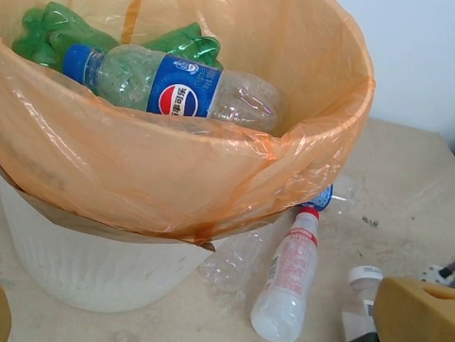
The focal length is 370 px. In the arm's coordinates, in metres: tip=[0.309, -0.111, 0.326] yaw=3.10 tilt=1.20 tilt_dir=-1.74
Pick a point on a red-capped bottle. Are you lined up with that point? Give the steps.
Red-capped bottle: pixel (288, 269)
Spot straight below the gripper: below the image
Error right in the image ≈ 0.206 m
Error up in the image ≈ 0.152 m
Image right, in the arm's axes = (cos(yaw), sin(yaw)) = (cos(3.10), sin(3.10)) = (-0.999, 0.042)
Image up, in the arm's axes = (-sin(yaw), cos(yaw)) = (-0.042, -0.999)
Move = error right × image right + error up × image up = 0.206 × (-0.999, 0.042) + 0.152 × (-0.042, -0.999) = (-0.212, -0.143) m
Target = tip + move = (0.309, -0.111) + (-0.212, -0.143) = (0.097, -0.254) m
Distance to move = √((-0.212)² + (-0.143)²) = 0.256 m
Lined up (within 0.02 m)? 0.256 ≥ 0.02, so no
